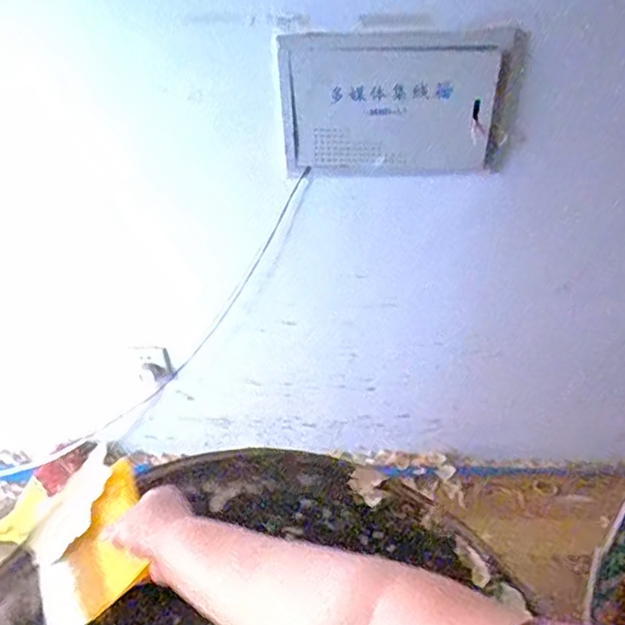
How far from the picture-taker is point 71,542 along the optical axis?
604 mm

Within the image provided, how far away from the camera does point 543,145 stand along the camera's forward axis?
2.947ft

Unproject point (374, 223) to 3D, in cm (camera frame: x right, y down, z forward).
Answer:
(10.5, -15.0, 107.0)

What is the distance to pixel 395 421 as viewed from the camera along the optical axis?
1424mm

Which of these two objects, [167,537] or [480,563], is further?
[480,563]

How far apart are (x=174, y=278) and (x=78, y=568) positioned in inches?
29.53

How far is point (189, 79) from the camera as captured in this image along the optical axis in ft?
3.11

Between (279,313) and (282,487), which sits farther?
(279,313)

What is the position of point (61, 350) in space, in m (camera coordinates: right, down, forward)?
(-0.564, 0.085, 1.417)

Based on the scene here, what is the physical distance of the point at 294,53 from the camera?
2.819ft

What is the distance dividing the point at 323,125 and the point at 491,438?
0.85m

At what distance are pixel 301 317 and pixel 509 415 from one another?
20.79 inches

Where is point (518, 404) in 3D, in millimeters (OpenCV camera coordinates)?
(440, 196, 1348)

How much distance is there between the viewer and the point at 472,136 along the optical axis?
916mm

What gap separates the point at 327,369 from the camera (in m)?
1.32

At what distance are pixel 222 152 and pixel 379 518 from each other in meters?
0.64

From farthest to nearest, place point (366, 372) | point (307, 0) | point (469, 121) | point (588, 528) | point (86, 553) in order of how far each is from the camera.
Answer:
1. point (588, 528)
2. point (366, 372)
3. point (469, 121)
4. point (307, 0)
5. point (86, 553)

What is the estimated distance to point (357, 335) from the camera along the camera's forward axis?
49.02 inches

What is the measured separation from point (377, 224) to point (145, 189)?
426 mm

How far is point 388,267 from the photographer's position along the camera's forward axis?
1137mm

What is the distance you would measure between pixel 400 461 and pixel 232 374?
46.9cm

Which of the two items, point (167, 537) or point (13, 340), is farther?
point (13, 340)

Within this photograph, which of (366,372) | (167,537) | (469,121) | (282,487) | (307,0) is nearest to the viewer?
(167,537)
